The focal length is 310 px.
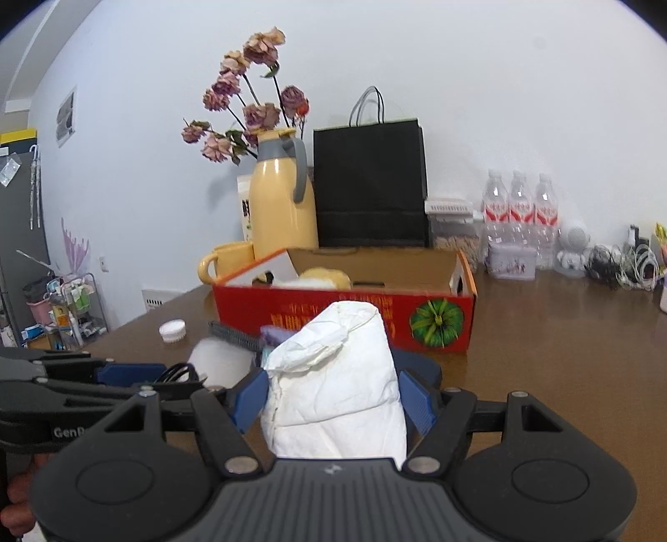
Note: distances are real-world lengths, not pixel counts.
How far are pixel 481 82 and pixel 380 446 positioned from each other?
78.8cm

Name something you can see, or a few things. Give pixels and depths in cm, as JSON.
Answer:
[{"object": "white bag", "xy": [338, 375], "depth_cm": 13.7}]

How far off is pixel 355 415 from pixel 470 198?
68.7 cm

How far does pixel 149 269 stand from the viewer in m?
1.187

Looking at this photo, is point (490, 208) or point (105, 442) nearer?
point (105, 442)

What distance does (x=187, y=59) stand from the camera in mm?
780

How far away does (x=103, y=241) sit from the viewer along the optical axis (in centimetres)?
129.0

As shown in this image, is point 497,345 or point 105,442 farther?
point 497,345

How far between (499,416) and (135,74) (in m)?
1.608

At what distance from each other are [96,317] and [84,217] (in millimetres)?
630

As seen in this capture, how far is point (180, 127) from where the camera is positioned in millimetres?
889

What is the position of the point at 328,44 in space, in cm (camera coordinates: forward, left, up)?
(62.7, 1.6, 69.2)

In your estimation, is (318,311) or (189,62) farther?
(189,62)

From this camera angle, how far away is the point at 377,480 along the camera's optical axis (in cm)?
5.2

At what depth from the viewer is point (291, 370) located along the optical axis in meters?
0.136

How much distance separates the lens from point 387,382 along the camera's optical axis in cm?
13.6

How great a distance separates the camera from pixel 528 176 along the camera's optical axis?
58.2 centimetres

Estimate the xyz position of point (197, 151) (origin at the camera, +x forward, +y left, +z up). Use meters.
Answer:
(0.895, 0.464, 0.508)
